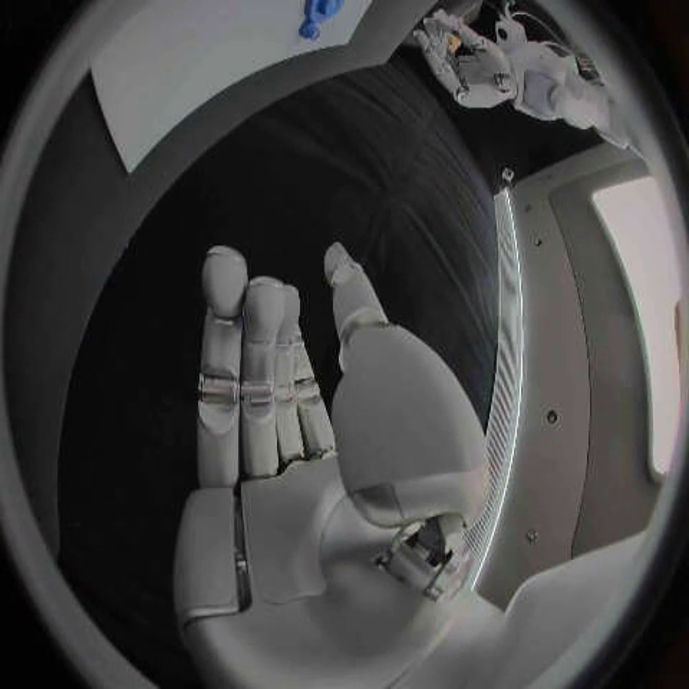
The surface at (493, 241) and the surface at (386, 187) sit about 5.7 feet from each other.
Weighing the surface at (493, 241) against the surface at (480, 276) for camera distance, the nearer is the surface at (480, 276).
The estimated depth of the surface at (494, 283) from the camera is 5.0 feet.
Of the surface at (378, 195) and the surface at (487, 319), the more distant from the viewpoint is the surface at (487, 319).
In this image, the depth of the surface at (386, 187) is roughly 2.8 feet.
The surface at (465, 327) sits 3.6 feet from the camera.
